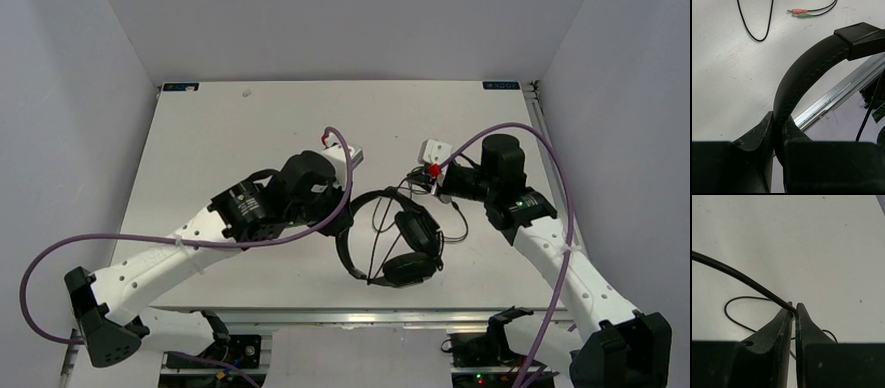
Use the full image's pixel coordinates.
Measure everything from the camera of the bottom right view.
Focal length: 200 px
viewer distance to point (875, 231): 546 millimetres
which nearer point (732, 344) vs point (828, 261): Point (732, 344)
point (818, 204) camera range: 496 millimetres
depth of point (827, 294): 431 millimetres
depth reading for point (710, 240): 374 millimetres
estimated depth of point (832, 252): 469 millimetres
